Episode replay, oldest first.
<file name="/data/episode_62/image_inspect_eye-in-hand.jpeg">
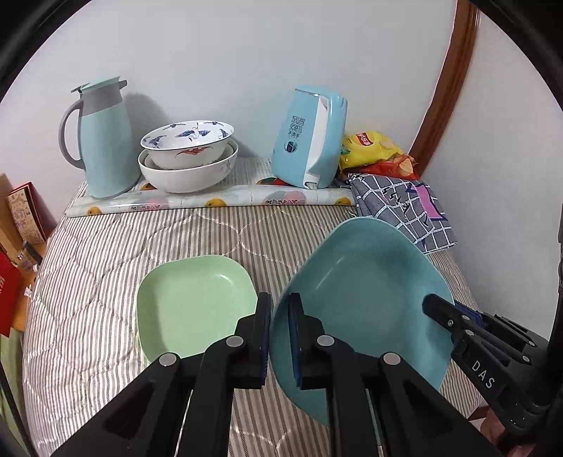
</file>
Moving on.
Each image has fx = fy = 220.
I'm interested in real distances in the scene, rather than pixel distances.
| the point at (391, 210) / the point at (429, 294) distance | 24 cm |
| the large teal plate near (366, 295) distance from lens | 15 cm |
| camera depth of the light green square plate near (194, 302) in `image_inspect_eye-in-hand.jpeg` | 24 cm |
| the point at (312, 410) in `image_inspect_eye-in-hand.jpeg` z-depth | 10 cm |
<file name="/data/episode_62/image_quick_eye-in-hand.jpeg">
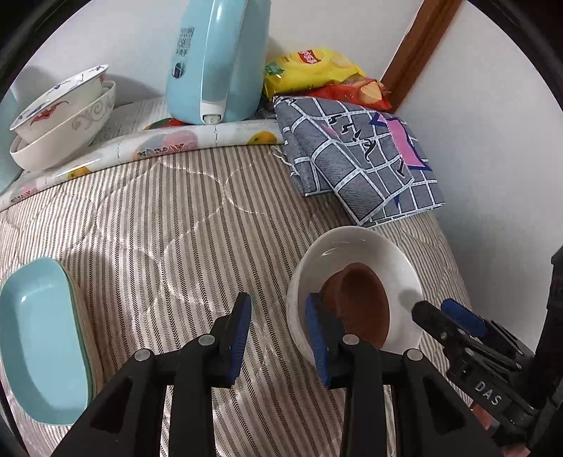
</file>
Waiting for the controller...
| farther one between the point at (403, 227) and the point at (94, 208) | The point at (403, 227) |
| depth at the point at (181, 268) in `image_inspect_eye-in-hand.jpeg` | 25 cm |
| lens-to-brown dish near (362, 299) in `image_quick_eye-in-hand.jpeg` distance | 15 cm |
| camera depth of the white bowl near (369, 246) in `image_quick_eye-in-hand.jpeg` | 17 cm |
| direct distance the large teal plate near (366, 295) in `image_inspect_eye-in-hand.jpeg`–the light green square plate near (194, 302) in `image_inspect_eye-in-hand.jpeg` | 20 cm |
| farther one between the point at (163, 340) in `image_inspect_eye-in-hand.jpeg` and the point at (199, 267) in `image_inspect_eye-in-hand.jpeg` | The point at (199, 267) in `image_inspect_eye-in-hand.jpeg` |
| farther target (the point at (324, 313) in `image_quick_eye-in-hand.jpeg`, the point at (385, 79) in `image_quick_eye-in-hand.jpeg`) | The point at (385, 79) in `image_quick_eye-in-hand.jpeg` |
